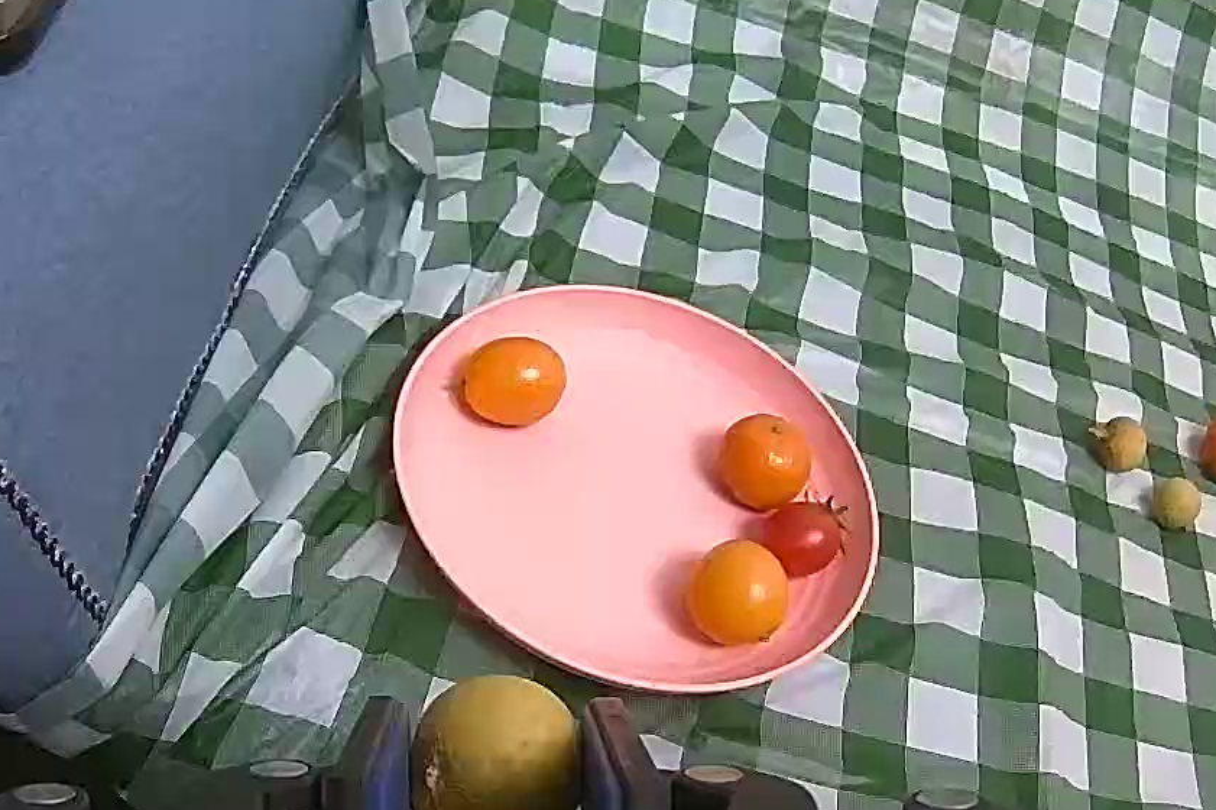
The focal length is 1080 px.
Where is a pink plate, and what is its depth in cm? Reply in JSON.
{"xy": [571, 524], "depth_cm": 41.5}
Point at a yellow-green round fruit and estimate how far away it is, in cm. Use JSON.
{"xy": [499, 778], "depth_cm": 12.5}
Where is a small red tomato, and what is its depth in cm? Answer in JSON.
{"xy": [804, 537], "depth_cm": 40.7}
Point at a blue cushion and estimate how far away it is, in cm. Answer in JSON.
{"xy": [33, 243], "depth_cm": 27.4}
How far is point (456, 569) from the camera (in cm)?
36.6
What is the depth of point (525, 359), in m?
0.43
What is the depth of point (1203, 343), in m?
0.59
